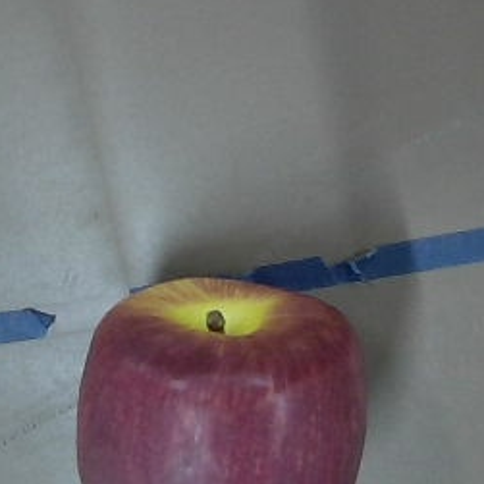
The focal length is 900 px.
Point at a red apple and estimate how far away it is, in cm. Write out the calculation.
Pixel: (222, 390)
Edges: (79, 425), (361, 448)
Span in the image = √((361 - 79)² + (448 - 425)²) = 283 px
True span ≈ 6.9 cm
Distance = focal length × true span / span in the image = 900 × 6.9 / 283 = 21.9 cm
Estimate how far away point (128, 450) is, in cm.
20.6
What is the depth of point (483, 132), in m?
0.25
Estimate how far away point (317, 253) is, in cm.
26.1
